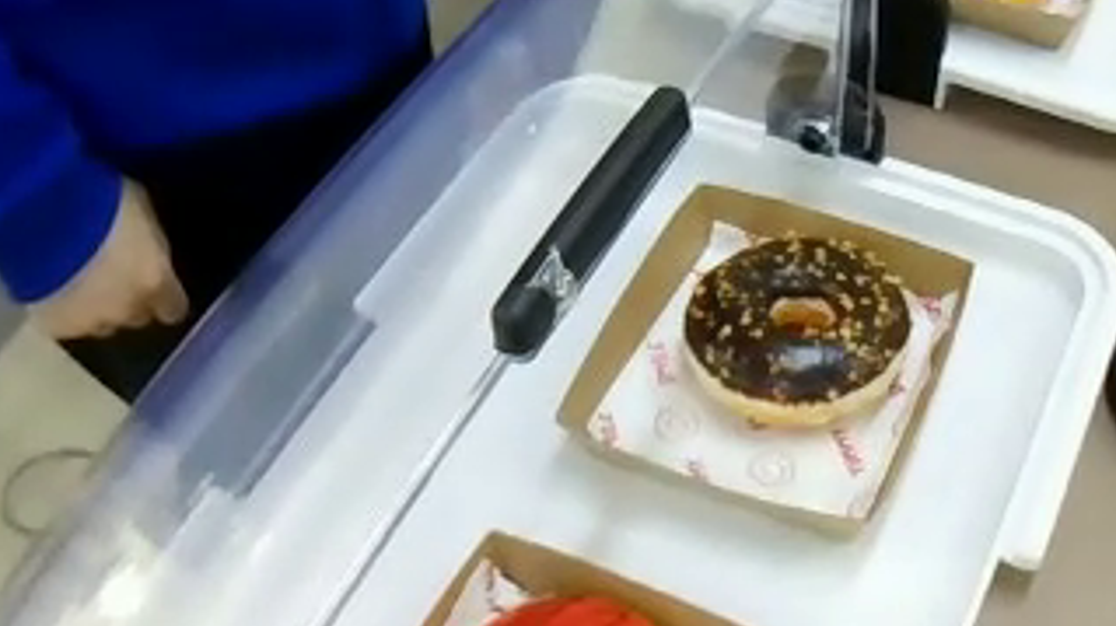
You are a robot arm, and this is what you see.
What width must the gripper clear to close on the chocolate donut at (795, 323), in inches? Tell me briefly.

The chocolate donut at (795, 323) is roughly 3.6 inches across.

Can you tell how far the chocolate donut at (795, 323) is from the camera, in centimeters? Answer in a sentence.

The camera sees the chocolate donut at (795, 323) at a depth of 51.9 centimeters.

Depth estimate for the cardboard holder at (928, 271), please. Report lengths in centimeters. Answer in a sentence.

In this image, the depth of the cardboard holder at (928, 271) is roughly 54.9 centimeters.

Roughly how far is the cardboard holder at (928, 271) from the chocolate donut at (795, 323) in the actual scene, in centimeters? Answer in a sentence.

Taking depth into account, the cardboard holder at (928, 271) and the chocolate donut at (795, 323) are 7.2 centimeters apart.

